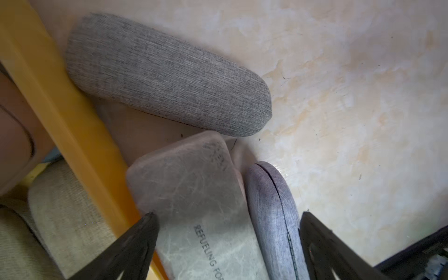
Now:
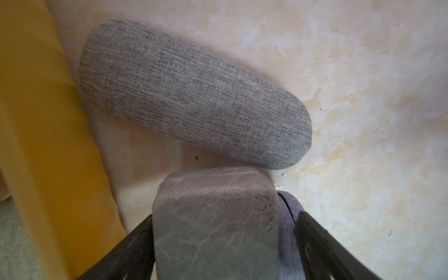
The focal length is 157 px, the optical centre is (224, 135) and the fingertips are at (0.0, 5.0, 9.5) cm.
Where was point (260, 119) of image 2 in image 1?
[225, 92]
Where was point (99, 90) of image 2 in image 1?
[84, 74]
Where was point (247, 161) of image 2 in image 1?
[218, 129]
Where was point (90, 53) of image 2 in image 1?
[74, 42]
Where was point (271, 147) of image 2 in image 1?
[236, 115]
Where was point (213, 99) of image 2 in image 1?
[184, 77]
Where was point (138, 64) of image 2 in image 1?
[117, 50]
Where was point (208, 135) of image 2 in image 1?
[182, 107]
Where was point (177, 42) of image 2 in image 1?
[150, 31]
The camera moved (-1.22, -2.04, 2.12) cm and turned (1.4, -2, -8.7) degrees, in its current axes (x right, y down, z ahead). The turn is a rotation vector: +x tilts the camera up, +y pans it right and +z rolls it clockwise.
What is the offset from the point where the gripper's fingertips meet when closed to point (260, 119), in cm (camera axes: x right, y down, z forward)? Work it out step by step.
Same point in image 1: (225, 92)
Lens distortion: small, but non-square pixels can throw off triangulation
Depth ≈ 10.1 cm
Right of the camera = (x − centre x) × depth ÷ focal length = (260 − 224) × 10.1 ÷ 157 = 2.3 cm
Down from the camera = (y − centre y) × depth ÷ focal length = (119 − 135) × 10.1 ÷ 157 = -1.0 cm
Offset = (right, down, depth) − fingertips = (2.3, -1.0, 10.1) − (0.0, 5.0, 9.5) = (2.3, -6.0, 0.6) cm
Between the fingers? no
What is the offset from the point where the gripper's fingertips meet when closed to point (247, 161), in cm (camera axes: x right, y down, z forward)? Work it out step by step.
Same point in image 1: (218, 129)
Lens distortion: small
Corrected for the turn = (218, 129) rotated by (-1.4, 2, 8.7) degrees = (224, 132)
Disparity in y = 132 − 161 = -29 px
Pixels from centre = 132 − 135 = -3 px
Depth = (focal length × move down − pixels from centre × move ahead) ÷ disparity = (157 × (-2.04) − (-3) × 2.12) ÷ (-29) = (-320.28 − (-6.36)) ÷ (-29) = -313.92 ÷ (-29) = 10.8 cm
Right of the camera = (x − centre x) × depth ÷ focal length = (247 − 224) × 10.8 ÷ 157 = 1.6 cm
Down from the camera = (y − centre y) × depth ÷ focal length = (161 − 135) × 10.8 ÷ 157 = 1.8 cm
Offset = (right, down, depth) − fingertips = (1.6, 1.8, 10.8) − (0.0, 5.0, 9.5) = (1.6, -3.2, 1.3) cm
Between the fingers? no
